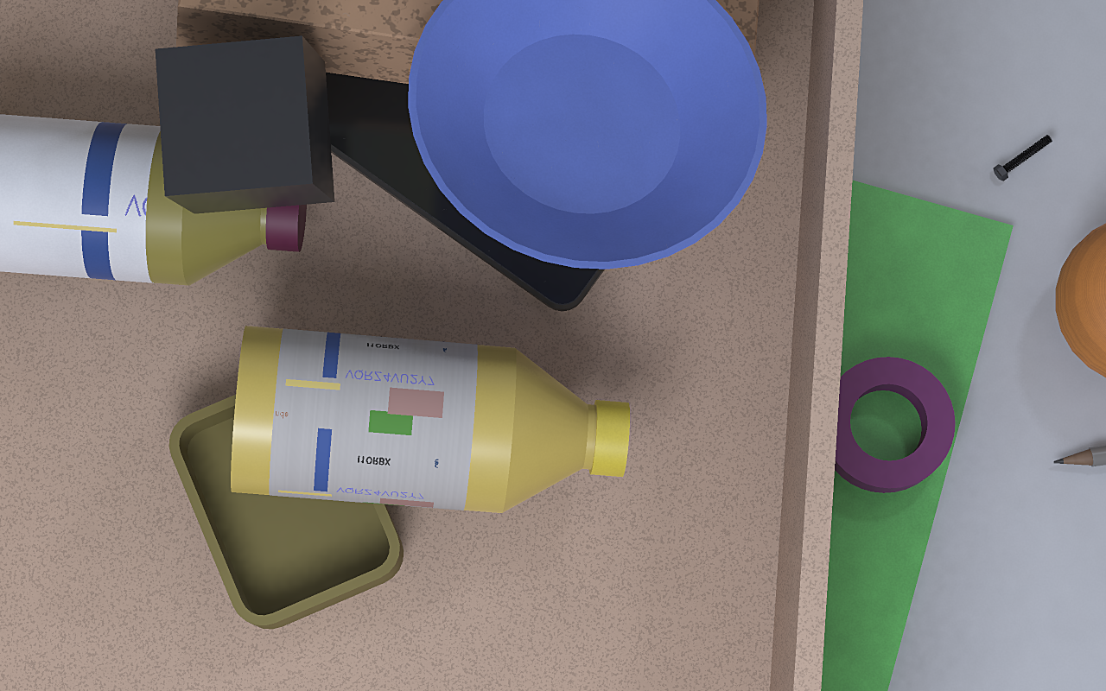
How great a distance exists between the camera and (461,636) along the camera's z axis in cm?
112.9

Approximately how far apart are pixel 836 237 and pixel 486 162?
13.8 centimetres

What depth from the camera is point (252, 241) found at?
111.5 centimetres

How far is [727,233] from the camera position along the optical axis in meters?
1.155

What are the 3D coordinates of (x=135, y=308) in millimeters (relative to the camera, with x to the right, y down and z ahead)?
(-176, -16, 1150)

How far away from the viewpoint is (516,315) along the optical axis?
115.0 cm

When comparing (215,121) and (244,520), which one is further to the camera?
(244,520)

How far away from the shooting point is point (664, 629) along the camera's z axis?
1.129 metres

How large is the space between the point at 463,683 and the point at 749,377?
17.5 centimetres

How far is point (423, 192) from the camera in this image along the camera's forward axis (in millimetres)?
1150

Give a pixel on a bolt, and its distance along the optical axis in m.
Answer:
(1020,158), 1.161 m

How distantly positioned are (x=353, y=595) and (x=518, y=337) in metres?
0.128

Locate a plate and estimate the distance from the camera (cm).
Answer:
[588,123], 106.9 cm

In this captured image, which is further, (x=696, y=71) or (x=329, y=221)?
(x=329, y=221)

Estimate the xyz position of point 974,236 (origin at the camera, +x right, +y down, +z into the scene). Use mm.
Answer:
(179, -46, 1158)

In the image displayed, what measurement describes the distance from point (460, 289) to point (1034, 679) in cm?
29.0

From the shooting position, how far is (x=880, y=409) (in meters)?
1.146

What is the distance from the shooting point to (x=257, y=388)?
1051 millimetres
